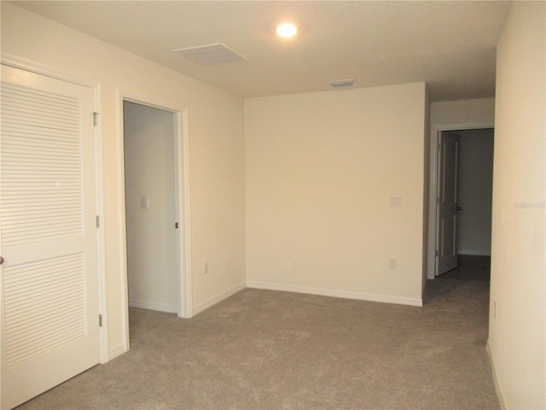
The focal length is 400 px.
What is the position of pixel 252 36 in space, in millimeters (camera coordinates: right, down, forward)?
(-147, -1231, 2943)

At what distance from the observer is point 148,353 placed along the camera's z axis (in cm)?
328

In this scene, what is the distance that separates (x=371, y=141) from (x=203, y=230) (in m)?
2.16

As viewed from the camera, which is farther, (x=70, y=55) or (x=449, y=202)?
(x=449, y=202)

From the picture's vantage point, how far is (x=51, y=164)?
2688 millimetres

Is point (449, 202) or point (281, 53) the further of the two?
point (449, 202)

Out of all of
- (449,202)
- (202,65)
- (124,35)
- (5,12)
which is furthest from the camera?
(449,202)

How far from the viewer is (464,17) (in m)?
2.65

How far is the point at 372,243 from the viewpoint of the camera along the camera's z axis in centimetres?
470

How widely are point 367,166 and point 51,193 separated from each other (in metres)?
3.27

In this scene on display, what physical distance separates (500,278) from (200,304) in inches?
113

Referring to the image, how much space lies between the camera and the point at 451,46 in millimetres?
3205

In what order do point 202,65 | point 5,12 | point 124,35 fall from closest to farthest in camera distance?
point 5,12 → point 124,35 → point 202,65

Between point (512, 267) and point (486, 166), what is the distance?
5.83 meters

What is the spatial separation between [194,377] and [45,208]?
1.54 m

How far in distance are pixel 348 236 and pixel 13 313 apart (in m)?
3.42

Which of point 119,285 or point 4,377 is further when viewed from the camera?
point 119,285

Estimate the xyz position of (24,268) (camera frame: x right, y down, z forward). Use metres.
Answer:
(-1.58, 0.40, 2.56)

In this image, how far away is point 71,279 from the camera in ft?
9.40

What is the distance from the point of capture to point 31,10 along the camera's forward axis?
251cm

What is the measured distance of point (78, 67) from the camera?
2.87 meters

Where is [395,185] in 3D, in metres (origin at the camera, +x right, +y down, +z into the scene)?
(1.39, -0.22, 4.57)

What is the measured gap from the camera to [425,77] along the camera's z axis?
4.13 metres
